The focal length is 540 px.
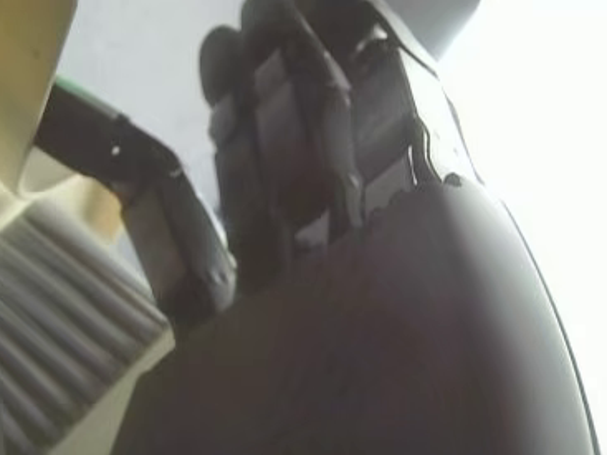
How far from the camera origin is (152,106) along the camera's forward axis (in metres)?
0.268

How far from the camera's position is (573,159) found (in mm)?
401

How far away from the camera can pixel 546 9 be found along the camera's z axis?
329 mm

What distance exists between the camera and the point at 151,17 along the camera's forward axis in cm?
22.5

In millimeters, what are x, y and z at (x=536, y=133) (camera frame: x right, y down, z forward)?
(164, -67, 398)

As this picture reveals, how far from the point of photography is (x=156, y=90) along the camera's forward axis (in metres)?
0.261

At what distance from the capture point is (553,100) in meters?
0.373

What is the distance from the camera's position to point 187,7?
0.246m

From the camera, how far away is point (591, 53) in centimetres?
33.9

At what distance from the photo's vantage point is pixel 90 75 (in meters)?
0.211

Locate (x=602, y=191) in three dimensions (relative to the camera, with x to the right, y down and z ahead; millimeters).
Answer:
(213, -27, 410)
